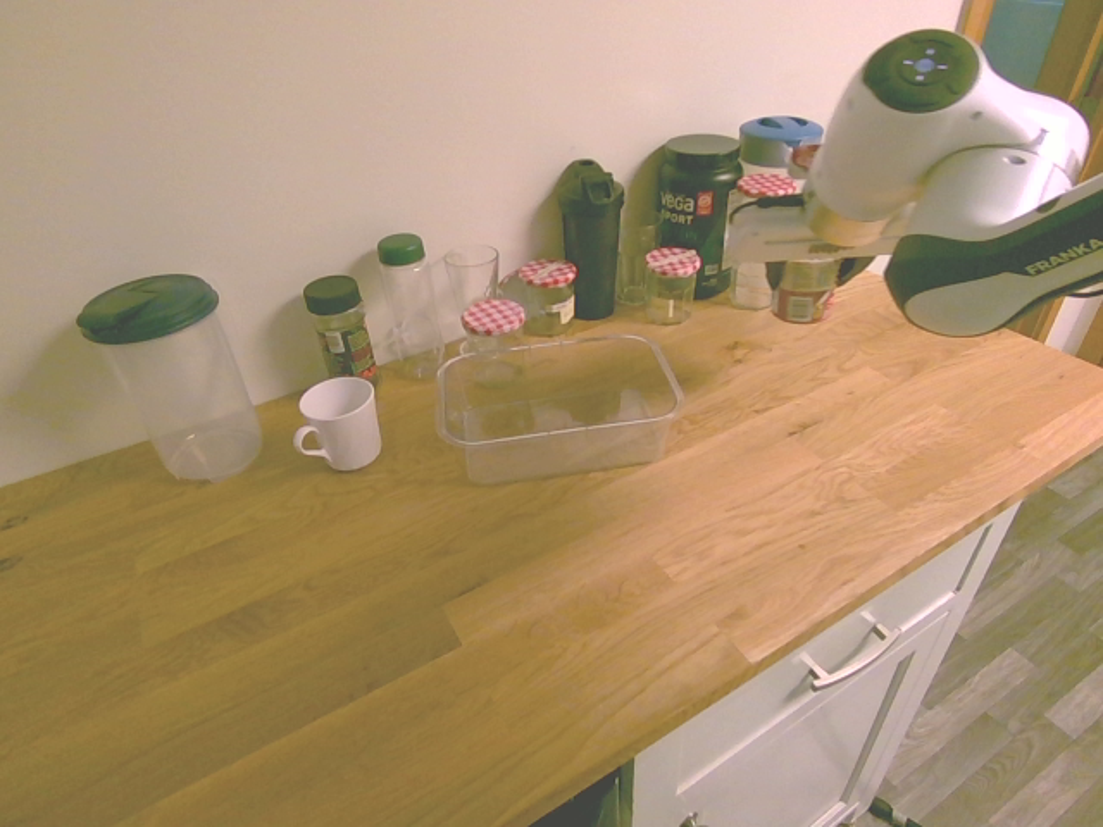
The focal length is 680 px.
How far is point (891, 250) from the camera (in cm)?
68.7
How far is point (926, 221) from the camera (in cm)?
49.9
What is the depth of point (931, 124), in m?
0.466
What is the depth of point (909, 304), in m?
0.512
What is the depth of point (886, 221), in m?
0.583
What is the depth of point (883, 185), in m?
0.529
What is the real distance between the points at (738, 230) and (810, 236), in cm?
6.9
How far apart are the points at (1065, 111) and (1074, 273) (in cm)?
14.3
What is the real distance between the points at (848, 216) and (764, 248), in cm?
11.0
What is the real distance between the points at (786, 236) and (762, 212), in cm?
4.2
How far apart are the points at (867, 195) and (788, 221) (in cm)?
9.4
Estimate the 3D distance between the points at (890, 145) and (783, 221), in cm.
15.2
